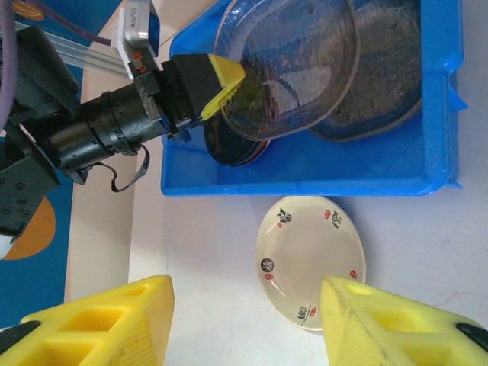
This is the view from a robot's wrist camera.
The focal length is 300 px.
Query: To centre the plastic bin @ (x=410, y=160) by extending the frame, which side should I extend, right or left?
Result: right
Query: Would the part of the plastic bin @ (x=410, y=160) survive a crop that discards the left half of the image?
Result: yes
